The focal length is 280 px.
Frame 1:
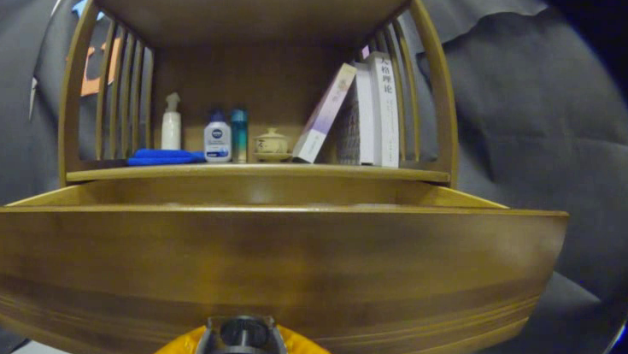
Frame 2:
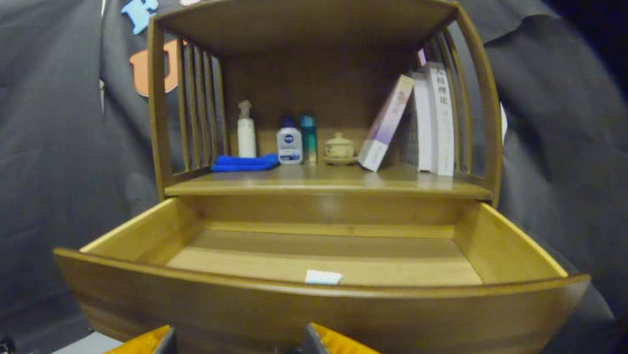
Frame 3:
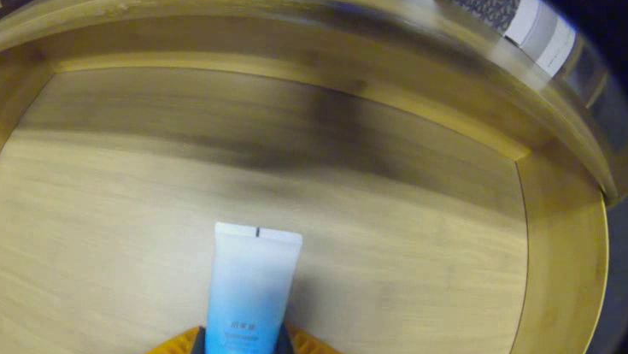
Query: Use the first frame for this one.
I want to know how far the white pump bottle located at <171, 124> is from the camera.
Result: 22.4 in
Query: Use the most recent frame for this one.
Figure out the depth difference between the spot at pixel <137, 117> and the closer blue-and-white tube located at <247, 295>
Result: 2.5 in
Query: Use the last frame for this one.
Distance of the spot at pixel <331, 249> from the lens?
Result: 6.2 in
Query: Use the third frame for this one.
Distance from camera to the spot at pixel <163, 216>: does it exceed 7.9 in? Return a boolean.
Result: False
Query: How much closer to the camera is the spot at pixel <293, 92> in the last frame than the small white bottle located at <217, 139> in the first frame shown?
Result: 15.3 in
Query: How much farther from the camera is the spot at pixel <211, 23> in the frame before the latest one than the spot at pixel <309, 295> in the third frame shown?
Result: 12.8 in
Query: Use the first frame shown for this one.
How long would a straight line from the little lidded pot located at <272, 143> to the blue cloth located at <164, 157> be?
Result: 8.9 in
